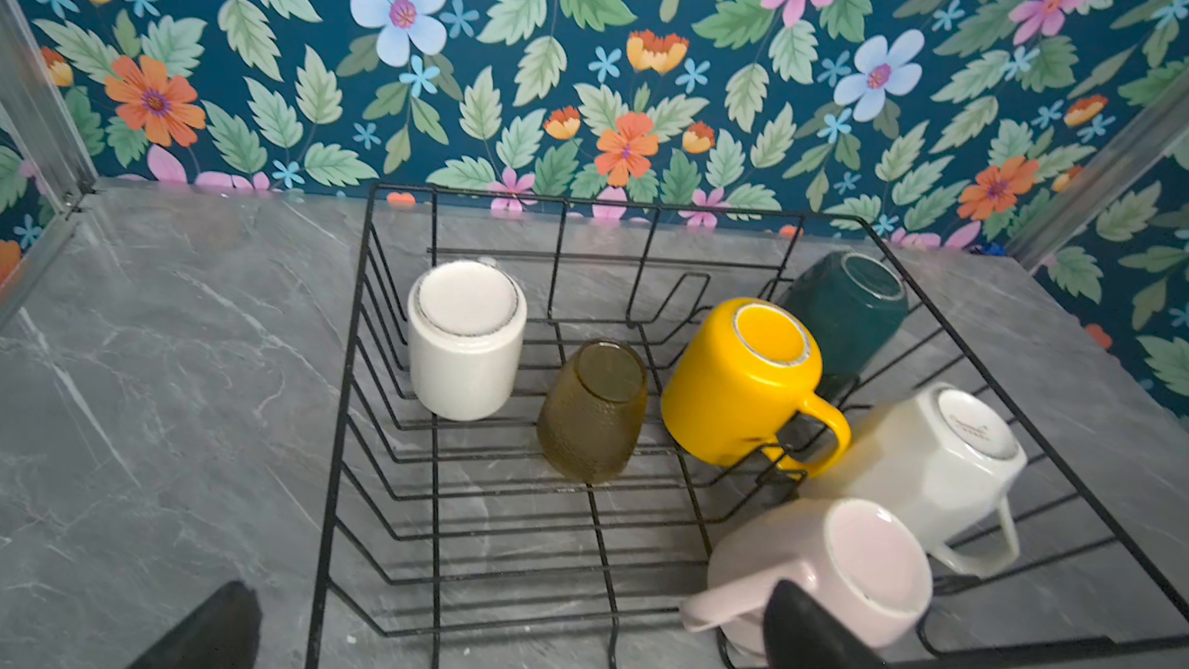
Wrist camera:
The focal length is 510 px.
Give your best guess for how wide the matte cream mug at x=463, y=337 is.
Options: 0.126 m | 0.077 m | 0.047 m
0.077 m

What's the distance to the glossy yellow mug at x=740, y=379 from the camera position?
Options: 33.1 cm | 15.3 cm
33.1 cm

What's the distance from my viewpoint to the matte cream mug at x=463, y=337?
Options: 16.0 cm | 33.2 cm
33.2 cm

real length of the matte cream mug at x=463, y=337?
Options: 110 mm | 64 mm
110 mm

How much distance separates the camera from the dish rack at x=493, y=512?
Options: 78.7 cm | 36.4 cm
36.4 cm

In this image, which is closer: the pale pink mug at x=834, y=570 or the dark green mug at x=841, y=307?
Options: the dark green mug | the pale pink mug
the pale pink mug

